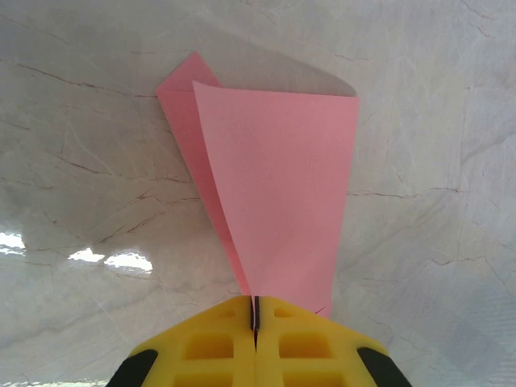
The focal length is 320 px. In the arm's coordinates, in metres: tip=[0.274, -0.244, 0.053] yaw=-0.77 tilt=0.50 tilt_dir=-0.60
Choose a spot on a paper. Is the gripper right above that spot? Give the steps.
Paper: at (268, 155)
Spot straight below the gripper: (211, 256)
Offset right in the picture ≈ 0.024 m
Offset up in the picture ≈ 0.039 m
Picture right, in the arm's axes = (cos(yaw), sin(yaw)) = (cos(-0.77), sin(-0.77)) = (0.718, -0.696)
Picture up, in the arm's axes = (-sin(yaw), cos(yaw)) = (0.696, 0.718)
Move = offset right * picture right + offset up * picture up = 0.024 * (0.718, -0.696) + 0.039 * (0.696, 0.718) = (0.044, 0.011) m
Target = tip + move = (0.274, -0.244) + (0.044, 0.011) = (0.318, -0.233) m
Distance to move = sqrt(0.044^2 + 0.011^2) = 0.045 m
Lined up (within 0.02 m)? 0.045 >= 0.02, so no
